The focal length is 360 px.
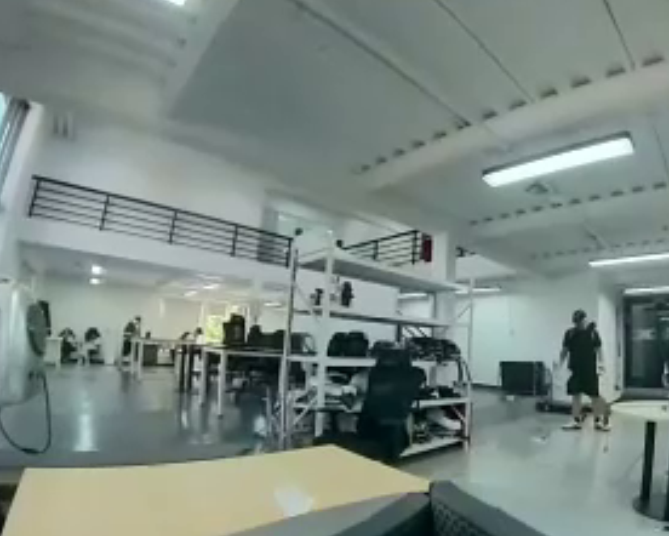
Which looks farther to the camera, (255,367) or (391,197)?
(255,367)

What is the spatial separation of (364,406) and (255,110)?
7.762ft

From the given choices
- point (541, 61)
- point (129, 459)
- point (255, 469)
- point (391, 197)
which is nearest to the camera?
point (255, 469)

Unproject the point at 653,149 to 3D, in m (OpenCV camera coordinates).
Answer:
(2.503, -1.074, 2.235)

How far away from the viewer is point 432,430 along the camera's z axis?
3.387 metres

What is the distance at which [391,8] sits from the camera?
67.11 inches

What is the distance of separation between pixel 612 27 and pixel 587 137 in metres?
1.075

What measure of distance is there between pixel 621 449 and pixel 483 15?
4.193m

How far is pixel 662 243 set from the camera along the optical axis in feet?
12.763

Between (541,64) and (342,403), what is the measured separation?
2692mm

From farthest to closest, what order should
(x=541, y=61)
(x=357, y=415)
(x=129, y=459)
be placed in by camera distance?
(x=357, y=415), (x=129, y=459), (x=541, y=61)

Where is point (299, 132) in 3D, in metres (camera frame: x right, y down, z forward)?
(-0.307, -1.106, 3.005)

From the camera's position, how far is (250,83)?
8.063ft

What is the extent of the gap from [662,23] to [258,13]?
2.107m

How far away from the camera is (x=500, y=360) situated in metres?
5.483

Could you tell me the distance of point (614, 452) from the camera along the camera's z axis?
9.217 feet

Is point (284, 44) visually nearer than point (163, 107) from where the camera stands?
Yes

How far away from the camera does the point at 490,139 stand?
243.2 cm

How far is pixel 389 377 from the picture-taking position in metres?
2.627

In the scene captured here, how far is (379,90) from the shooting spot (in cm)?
238.2

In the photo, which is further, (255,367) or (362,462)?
(255,367)

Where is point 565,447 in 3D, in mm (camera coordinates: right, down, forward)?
(2485, 1971, 3175)

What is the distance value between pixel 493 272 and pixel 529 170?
10.727ft
